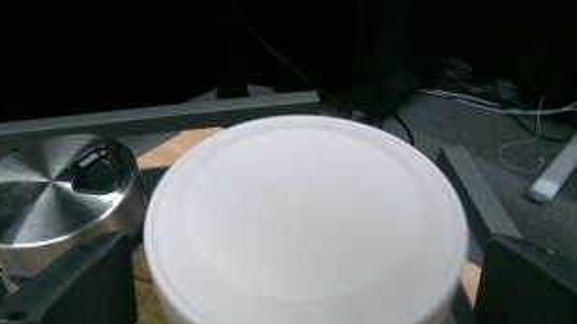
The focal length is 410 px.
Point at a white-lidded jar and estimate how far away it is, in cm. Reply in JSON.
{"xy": [304, 229], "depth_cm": 8.4}
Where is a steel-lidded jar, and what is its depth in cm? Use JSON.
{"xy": [45, 197], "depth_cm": 14.4}
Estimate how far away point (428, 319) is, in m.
0.071
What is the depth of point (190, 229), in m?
0.085
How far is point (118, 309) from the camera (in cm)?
8.7
